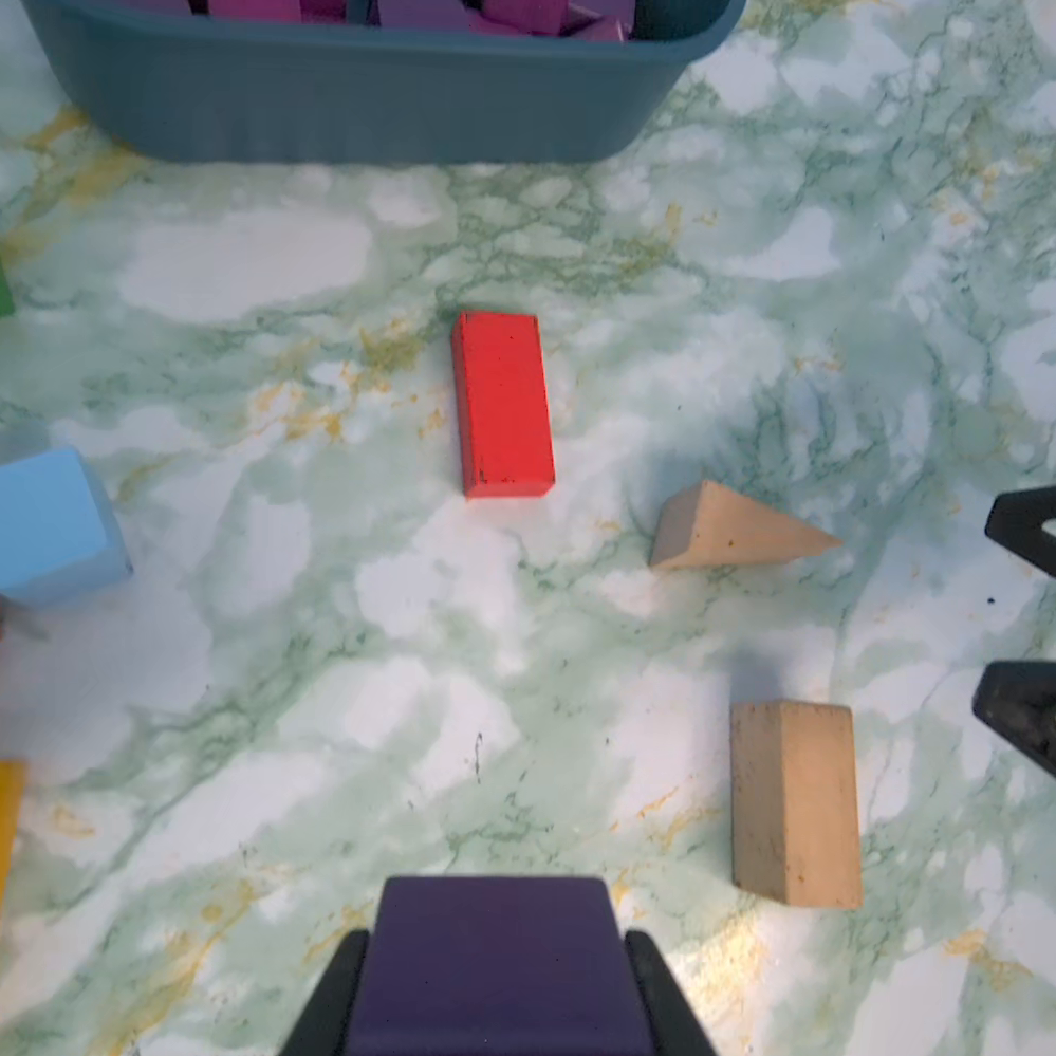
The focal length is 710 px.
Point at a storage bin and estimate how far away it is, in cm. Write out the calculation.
Position in the image: (370, 93)
Edges: (52, 69), (686, 69)
Span in the image = 686 - 52 = 634 px
Physical span: about 20.4 cm
Distance = focal length * physical span / span in the image = 710 * 20.4 / 634 = 22.8 cm
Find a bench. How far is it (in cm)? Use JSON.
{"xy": [423, 654], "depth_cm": 23.6}
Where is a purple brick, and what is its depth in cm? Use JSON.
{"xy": [496, 1026], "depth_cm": 7.1}
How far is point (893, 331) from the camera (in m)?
0.324
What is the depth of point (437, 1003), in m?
0.074
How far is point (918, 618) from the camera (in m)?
0.293
